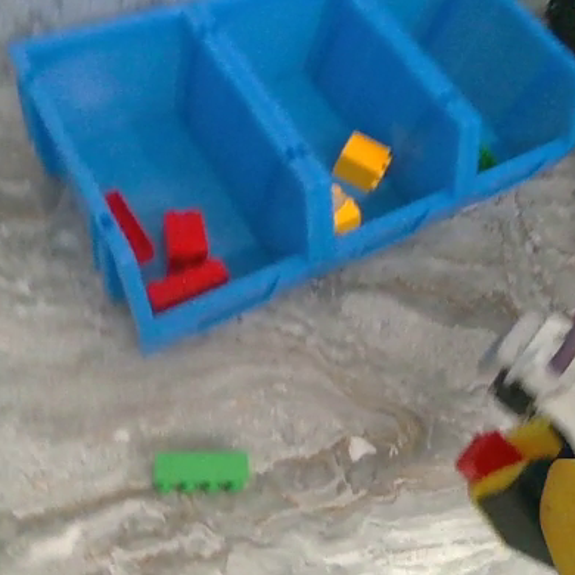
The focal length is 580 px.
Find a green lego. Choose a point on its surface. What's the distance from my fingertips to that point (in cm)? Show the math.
Where the fingertips would meet: pixel (249, 495), depth ≈ 9.3 cm
Green lego: pixel (186, 472), depth ≈ 38.5 cm
Ahead = object depth - fingertip depth = 38.5 - 9.3 = 29.2 cm
Right of the fingertips ≈ -3.8 cm
Down from the fingertips ≈ 9.4 cm
Total distance = sqrt(ahead^2 + right^2 + down^2) = sqrt(29.2^2 + (-3.8)^2 + 9.4^2) = 30.9 cm
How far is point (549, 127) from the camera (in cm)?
55.9
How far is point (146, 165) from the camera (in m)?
0.527
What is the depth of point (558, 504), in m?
0.089
